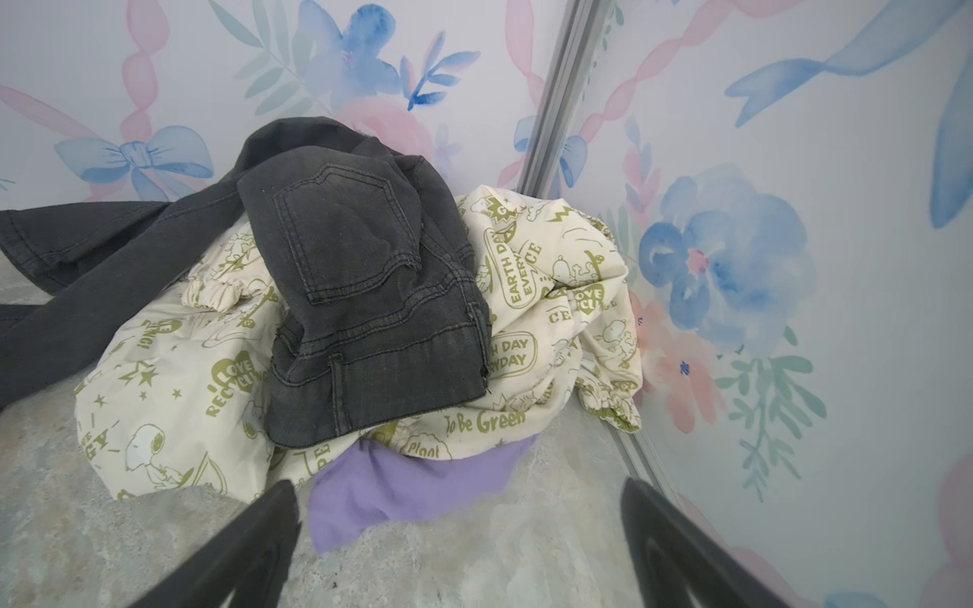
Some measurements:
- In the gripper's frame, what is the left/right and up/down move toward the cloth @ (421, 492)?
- left 2.9 centimetres / down 15.5 centimetres
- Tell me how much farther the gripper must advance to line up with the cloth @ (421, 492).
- 11.4 centimetres
